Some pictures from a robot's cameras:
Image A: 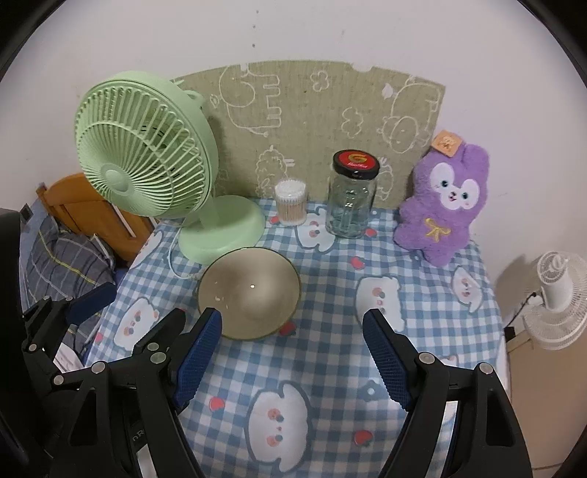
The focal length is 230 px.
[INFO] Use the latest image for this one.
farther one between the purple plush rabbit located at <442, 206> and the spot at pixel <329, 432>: The purple plush rabbit located at <442, 206>.
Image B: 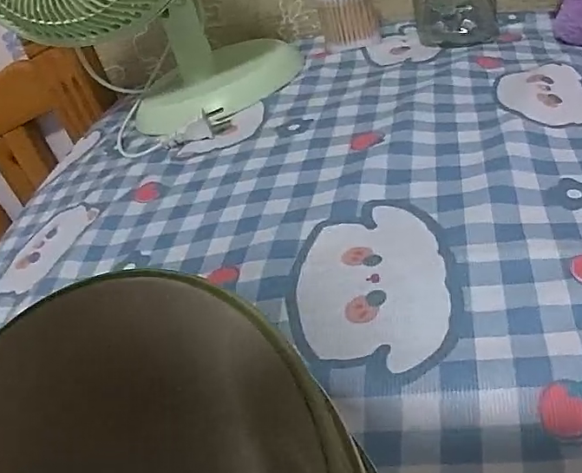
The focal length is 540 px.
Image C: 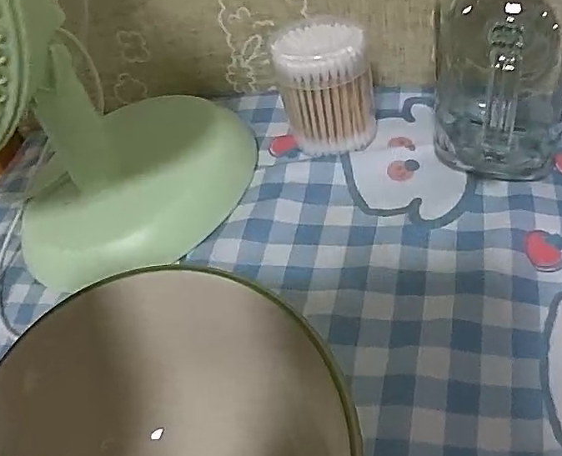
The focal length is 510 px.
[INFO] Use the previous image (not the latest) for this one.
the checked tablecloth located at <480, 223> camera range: 25.9 centimeters.
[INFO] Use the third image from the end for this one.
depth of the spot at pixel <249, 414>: 22.1 centimeters.
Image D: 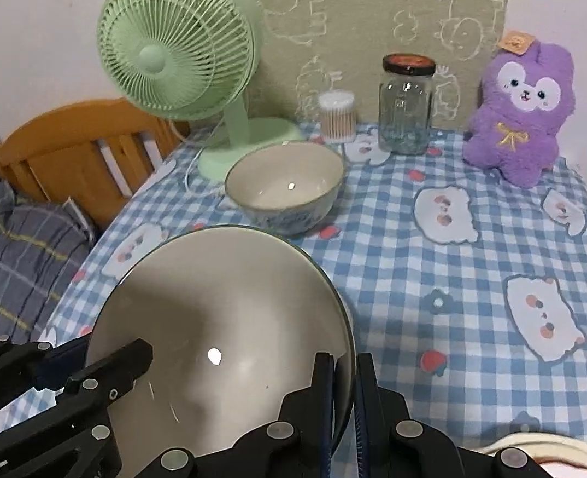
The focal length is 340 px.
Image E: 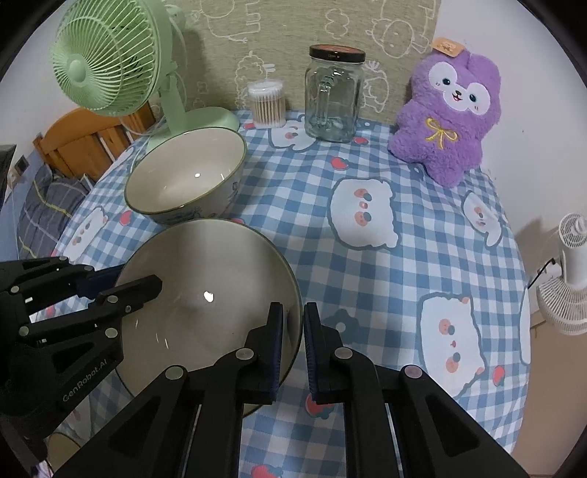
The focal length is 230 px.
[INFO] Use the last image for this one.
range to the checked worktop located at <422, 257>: 20.2 centimeters.
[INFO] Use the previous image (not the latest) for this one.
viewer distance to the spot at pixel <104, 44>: 31.9 centimeters.
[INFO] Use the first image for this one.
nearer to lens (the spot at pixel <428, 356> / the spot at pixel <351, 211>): The spot at pixel <428, 356>.
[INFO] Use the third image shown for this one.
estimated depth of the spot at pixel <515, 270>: 23.7 centimeters.
